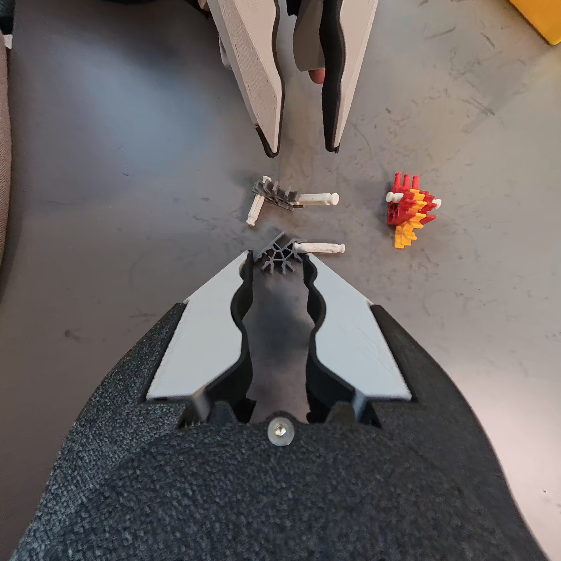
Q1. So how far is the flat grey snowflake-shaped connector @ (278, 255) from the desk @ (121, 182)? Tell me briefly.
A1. roughly 11.5 cm

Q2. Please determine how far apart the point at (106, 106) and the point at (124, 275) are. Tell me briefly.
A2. Approximately 11.8 cm.

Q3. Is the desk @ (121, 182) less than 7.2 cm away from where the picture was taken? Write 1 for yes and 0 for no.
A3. 0

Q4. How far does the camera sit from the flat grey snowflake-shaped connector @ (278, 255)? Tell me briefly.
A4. Depth: 15.6 cm.

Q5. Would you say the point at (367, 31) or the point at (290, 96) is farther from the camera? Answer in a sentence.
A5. The point at (290, 96) is more distant.

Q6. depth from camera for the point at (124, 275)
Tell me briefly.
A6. About 15.0 cm from the camera.

